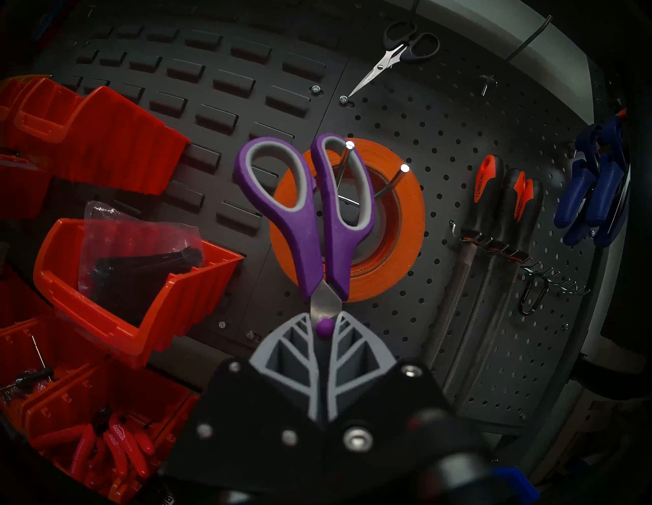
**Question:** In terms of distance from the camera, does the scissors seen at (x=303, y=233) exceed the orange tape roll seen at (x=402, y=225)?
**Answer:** no

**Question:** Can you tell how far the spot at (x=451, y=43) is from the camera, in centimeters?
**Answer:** roughly 28.6 centimeters

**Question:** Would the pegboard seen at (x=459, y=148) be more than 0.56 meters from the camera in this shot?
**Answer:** no

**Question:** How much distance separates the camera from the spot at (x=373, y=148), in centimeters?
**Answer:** roughly 17.1 centimeters

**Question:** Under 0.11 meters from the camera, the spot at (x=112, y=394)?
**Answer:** no

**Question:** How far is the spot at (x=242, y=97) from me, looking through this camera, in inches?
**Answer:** roughly 11.1 inches

